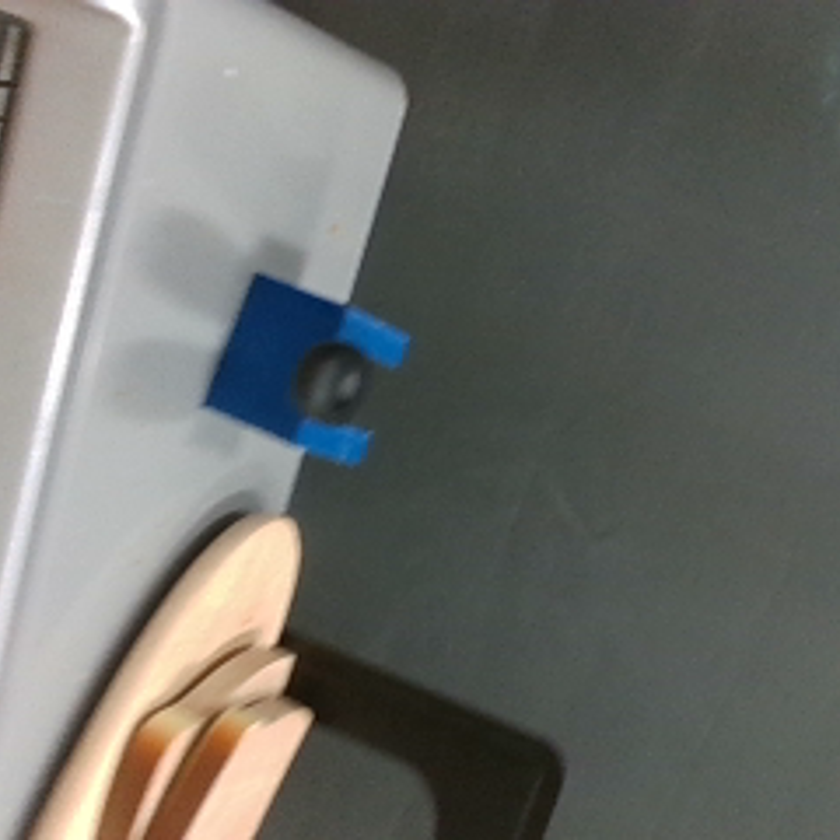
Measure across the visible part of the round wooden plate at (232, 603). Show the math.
Real span ~ 13.4 cm
Edge pixels: (43, 809), (295, 537)
Apparent span = sqrt((295 - 43)**2 + (809 - 537)**2) = 371 px
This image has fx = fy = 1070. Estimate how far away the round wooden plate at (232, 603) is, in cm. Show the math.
Depth = focal length * real span / apparent span = 1070 * 13.4 / 371 = 38.6 cm
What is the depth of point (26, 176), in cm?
26.8
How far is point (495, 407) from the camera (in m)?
0.602
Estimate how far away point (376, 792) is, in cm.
63.9
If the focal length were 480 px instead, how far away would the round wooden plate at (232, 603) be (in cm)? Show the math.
Depth = focal length * real span / apparent span = 480 * 13.4 / 371 = 17.3 cm
